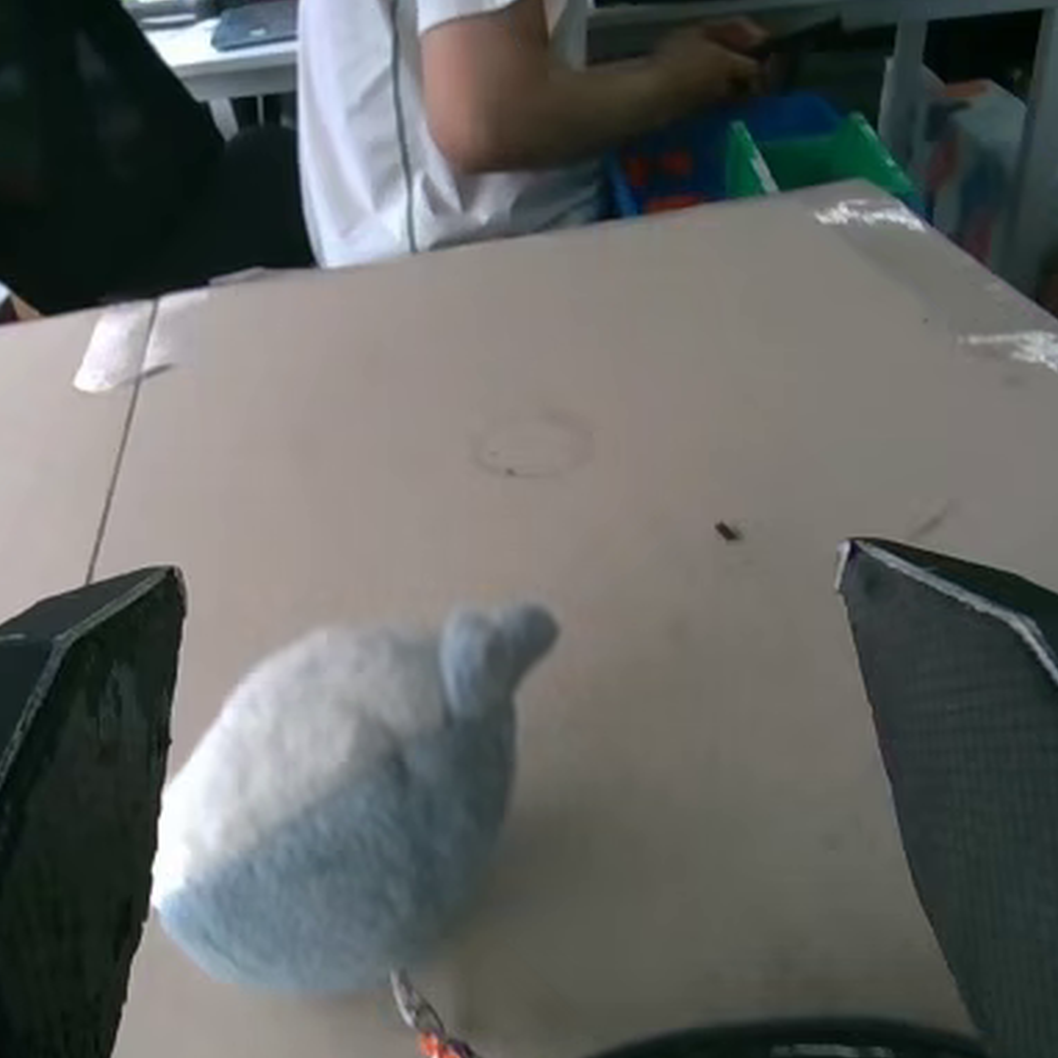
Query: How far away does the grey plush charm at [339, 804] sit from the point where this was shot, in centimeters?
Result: roughly 20.2cm
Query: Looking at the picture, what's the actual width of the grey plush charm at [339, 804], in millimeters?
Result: roughly 62mm
